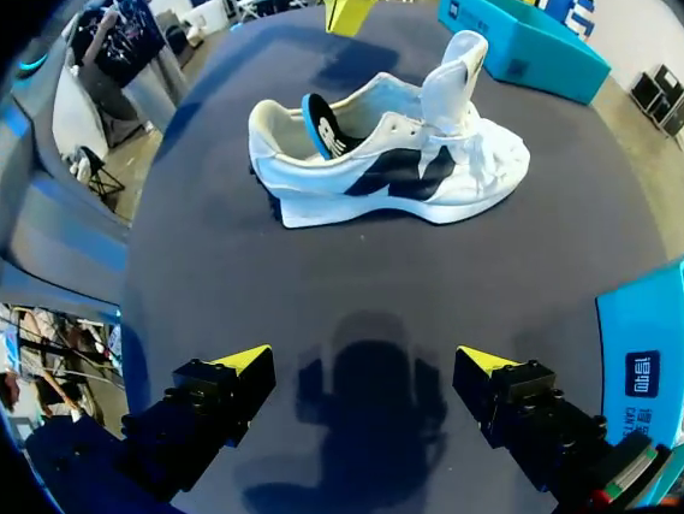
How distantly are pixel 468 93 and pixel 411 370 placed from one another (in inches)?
9.08

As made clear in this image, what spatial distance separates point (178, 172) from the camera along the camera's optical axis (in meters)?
0.321

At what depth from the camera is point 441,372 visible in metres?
0.201

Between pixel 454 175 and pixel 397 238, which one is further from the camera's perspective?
pixel 397 238

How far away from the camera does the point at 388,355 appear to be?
21.3cm

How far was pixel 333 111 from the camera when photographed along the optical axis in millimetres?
197

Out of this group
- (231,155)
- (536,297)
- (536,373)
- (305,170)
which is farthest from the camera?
(231,155)

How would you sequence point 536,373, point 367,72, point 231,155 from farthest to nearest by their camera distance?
1. point 367,72
2. point 231,155
3. point 536,373

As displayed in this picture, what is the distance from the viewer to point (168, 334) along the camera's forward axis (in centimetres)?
24.3

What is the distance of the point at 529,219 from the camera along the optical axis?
23.5 centimetres

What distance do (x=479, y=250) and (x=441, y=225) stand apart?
1.87 inches

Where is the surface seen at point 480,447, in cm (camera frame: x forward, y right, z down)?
(16.9, 13.1, 19.0)

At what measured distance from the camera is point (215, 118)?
1.151 ft

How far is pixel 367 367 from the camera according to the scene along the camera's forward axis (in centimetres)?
21.2

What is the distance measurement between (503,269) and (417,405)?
160 mm

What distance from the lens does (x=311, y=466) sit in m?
0.185

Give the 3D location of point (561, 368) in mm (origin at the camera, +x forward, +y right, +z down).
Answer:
(177, 237, 124)

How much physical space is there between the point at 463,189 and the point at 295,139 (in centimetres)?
16.2

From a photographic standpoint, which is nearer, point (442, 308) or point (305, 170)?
point (305, 170)

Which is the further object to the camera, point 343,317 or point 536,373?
point 343,317

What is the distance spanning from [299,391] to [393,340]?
3.98 inches

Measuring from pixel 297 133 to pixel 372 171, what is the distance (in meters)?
0.086

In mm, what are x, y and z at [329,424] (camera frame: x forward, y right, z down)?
(198, -15, 155)
